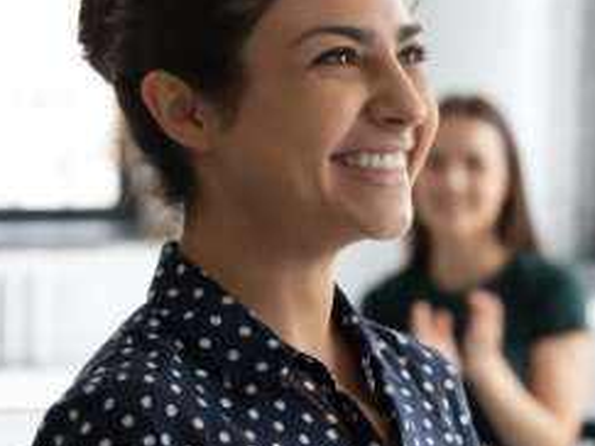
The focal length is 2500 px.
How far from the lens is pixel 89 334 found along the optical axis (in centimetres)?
908

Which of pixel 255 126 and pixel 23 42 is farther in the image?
pixel 23 42

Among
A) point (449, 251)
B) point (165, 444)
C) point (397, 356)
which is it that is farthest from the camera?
point (449, 251)

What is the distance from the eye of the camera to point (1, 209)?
31.0 ft

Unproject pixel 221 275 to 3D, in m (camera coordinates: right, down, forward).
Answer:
(-0.05, 0.04, 1.77)

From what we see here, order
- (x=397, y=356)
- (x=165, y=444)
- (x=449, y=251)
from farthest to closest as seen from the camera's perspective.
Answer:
(x=449, y=251) > (x=397, y=356) > (x=165, y=444)

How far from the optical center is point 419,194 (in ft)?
15.5

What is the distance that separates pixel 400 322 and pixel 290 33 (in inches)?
119

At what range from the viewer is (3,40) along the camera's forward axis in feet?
30.7

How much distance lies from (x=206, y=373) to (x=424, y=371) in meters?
0.27

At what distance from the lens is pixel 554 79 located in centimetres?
906

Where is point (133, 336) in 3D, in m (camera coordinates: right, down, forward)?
(-0.11, 0.08, 1.70)

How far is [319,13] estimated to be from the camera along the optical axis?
1.77 m

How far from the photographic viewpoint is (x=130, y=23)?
1823mm

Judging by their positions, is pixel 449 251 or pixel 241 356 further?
pixel 449 251

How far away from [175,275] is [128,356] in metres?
0.10

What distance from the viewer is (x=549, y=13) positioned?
9.08 meters

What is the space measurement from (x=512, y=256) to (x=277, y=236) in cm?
303

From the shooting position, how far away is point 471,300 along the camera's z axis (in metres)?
4.62

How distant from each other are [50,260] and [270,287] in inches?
286

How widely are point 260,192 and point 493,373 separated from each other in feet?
8.75

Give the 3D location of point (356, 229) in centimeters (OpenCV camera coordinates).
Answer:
(4, 0, 176)

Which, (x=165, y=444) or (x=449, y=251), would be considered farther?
(x=449, y=251)
